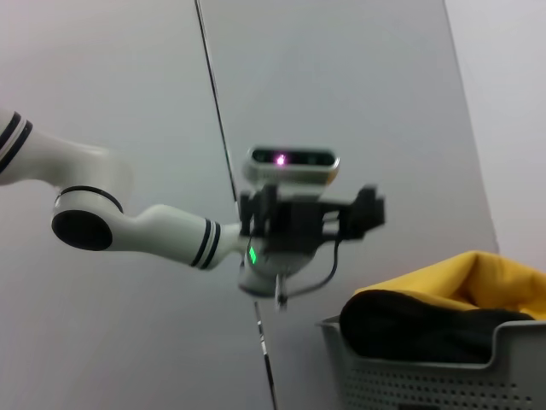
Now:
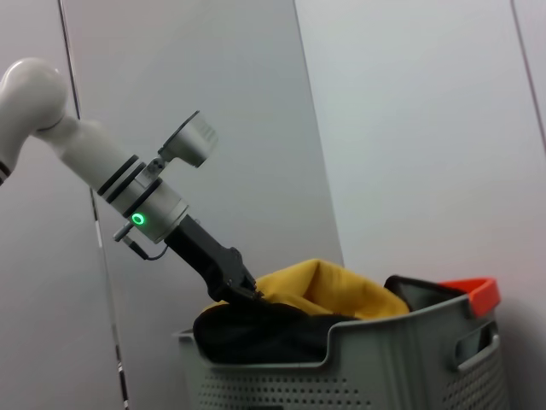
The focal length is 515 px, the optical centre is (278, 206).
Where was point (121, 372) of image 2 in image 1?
[266, 356]
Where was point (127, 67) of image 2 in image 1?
[260, 53]
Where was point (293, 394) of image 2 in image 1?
[451, 395]
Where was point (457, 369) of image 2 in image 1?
out of view
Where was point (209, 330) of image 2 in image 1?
[356, 321]
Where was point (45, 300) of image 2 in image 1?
[195, 285]
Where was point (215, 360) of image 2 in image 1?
[362, 354]
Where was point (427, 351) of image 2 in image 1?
out of view
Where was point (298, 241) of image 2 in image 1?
[443, 224]
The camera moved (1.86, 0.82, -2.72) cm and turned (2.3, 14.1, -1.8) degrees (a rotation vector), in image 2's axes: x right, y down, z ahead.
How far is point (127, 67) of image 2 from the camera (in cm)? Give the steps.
In image 1: (260, 53)
Lens distortion: small
With the camera's turn undone = (260, 53) rotated by (-2.3, -14.1, 1.8) degrees = (135, 67)
Shift in x = 135 - 127 = 8 px, too small to triangulate
Estimated depth ~ 80.9 cm
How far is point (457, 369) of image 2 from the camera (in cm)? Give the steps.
In image 1: out of view, so can't triangulate
Estimated depth ~ 49.6 cm
